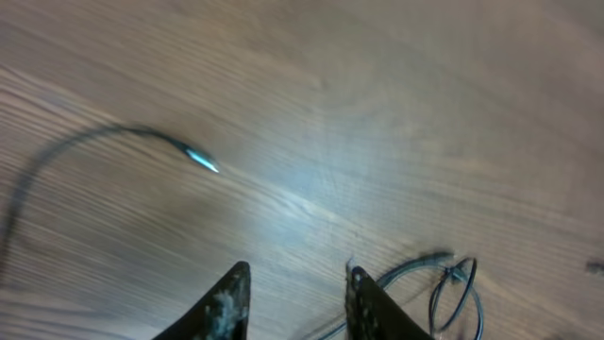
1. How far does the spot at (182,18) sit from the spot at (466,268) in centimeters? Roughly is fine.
Best guess: 41 centimeters.
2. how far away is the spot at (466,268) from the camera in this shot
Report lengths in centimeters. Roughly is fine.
Maybe 35 centimeters.
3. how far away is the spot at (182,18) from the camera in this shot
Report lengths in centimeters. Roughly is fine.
Somewhere near 30 centimeters.
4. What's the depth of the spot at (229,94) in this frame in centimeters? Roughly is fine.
30 centimeters.
